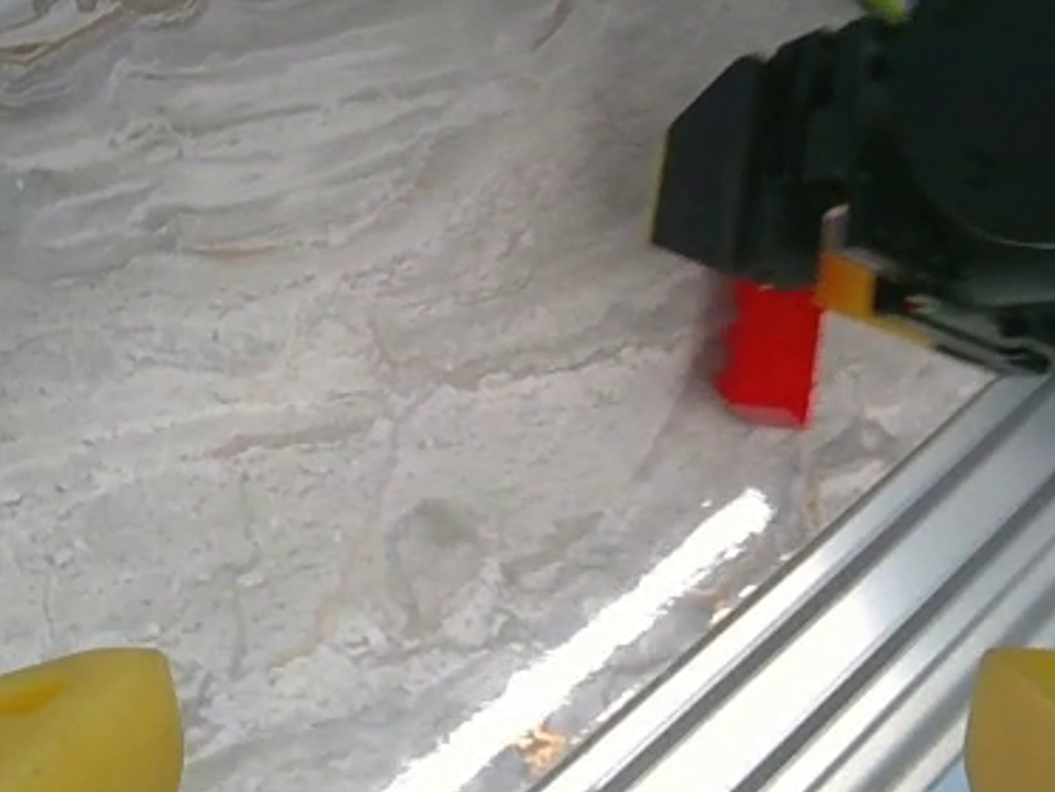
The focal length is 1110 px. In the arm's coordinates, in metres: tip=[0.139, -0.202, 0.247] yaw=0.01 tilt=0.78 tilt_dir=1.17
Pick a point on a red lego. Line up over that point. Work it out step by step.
Red lego: at (765, 377)
Spot straight below the gripper: (261, 622)
Error right in the image ≈ 0.151 m
Error up in the image ≈ 0.075 m
Image right, in the arm's axes = (cos(yaw), sin(yaw)) = (cos(0.01), sin(0.01)) = (1.000, 0.010)
Image up, in the arm's axes = (-sin(yaw), cos(yaw)) = (-0.010, 1.000)
Move = error right × image right + error up × image up = 0.151 × (1.000, 0.010) + 0.075 × (-0.010, 1.000) = (0.150, 0.077) m
Target = tip + move = (0.139, -0.202) + (0.150, 0.077) = (0.289, -0.125) m
Length of the move = √(0.150² + 0.077²) = 0.169 m
Lined up before the move (within 0.02 m)? 0.169 ≥ 0.02, so no
